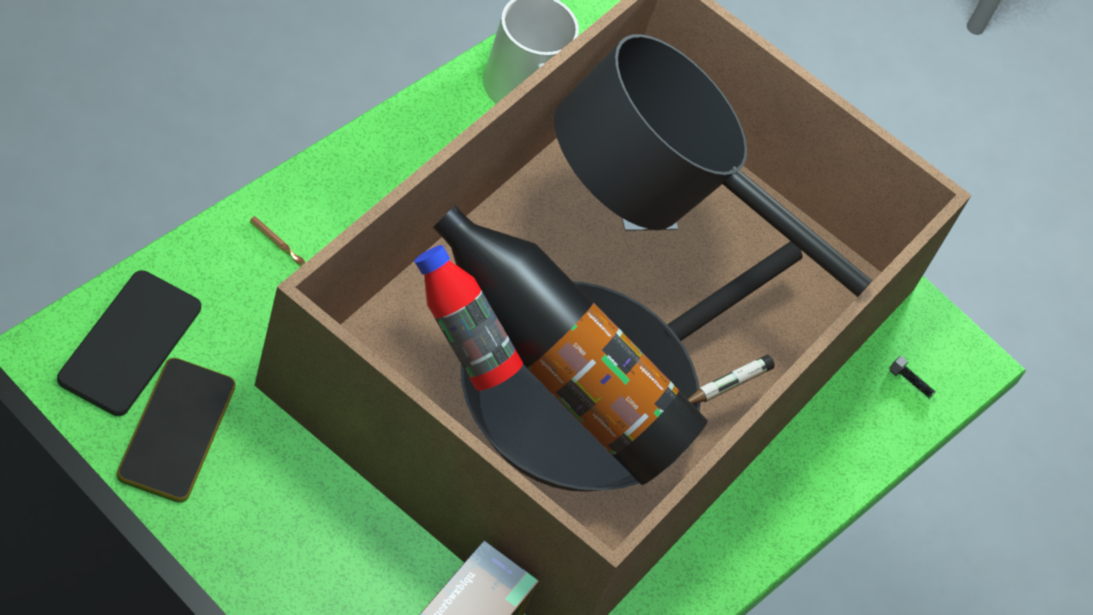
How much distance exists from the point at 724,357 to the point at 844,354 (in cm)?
12.2

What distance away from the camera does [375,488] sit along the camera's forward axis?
7.577 feet

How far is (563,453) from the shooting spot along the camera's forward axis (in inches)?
93.26

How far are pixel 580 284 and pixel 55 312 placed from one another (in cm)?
51.4

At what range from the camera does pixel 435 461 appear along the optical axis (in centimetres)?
221.0

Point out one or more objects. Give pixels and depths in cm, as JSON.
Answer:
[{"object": "bottle", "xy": [467, 320], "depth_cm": 222.0}, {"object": "pot", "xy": [654, 167], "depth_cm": 230.8}]

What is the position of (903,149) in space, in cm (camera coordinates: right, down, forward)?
(36.0, -15.9, 246.6)

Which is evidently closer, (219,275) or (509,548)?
(509,548)

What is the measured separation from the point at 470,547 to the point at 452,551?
33mm

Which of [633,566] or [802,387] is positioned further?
[802,387]

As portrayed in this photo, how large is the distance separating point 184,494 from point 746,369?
0.561m

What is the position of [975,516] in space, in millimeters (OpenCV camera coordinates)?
(574, 279, 3261)

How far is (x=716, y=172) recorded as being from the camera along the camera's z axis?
232.5 centimetres

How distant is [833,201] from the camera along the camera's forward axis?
257.0 cm

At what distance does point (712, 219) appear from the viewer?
8.460 ft

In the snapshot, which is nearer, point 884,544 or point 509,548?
point 509,548

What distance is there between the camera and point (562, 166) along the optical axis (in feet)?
8.444

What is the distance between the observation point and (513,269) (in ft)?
7.380
